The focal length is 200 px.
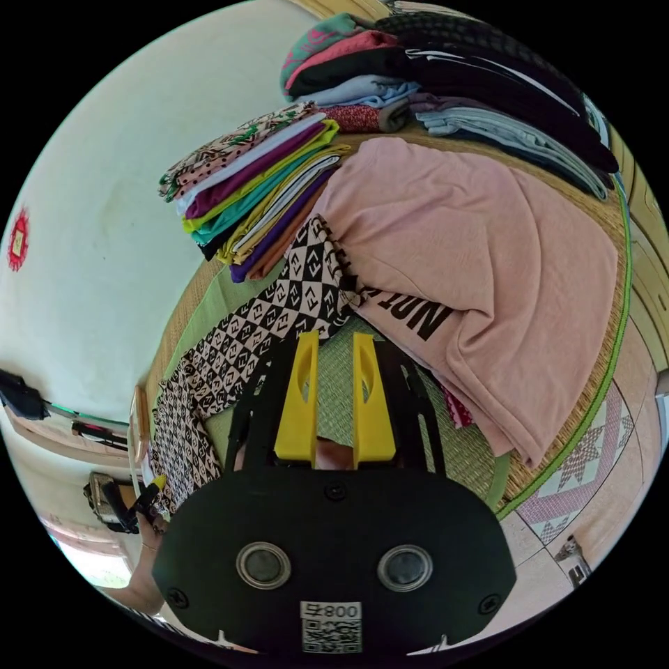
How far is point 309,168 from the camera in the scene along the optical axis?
0.31 meters

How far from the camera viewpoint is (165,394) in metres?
0.56

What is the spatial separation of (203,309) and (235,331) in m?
0.28

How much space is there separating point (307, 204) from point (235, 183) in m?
0.15

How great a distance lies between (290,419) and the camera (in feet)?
0.23

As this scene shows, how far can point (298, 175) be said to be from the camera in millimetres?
310

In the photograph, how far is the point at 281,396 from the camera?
7.8 cm

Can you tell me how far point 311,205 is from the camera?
0.36 metres

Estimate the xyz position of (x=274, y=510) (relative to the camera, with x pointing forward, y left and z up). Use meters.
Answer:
(0.038, 0.017, -0.045)

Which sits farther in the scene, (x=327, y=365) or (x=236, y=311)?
(x=236, y=311)

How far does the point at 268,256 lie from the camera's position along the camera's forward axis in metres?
0.40

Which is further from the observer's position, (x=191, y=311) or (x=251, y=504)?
(x=191, y=311)

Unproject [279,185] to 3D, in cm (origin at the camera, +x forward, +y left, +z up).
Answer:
(30.7, 11.4, 29.5)

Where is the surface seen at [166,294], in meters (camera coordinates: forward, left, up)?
(0.724, 0.828, 0.207)

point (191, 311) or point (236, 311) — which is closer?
point (236, 311)

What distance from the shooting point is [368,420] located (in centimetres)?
7.0

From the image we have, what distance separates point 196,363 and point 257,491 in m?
0.60

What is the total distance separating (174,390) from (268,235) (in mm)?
592

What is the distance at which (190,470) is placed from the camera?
0.36 meters

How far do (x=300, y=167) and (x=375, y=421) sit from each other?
0.44 meters

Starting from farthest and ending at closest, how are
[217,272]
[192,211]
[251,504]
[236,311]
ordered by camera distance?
[217,272], [236,311], [192,211], [251,504]

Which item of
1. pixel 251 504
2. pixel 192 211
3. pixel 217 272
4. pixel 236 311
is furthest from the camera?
pixel 217 272

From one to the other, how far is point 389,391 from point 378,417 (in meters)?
0.01
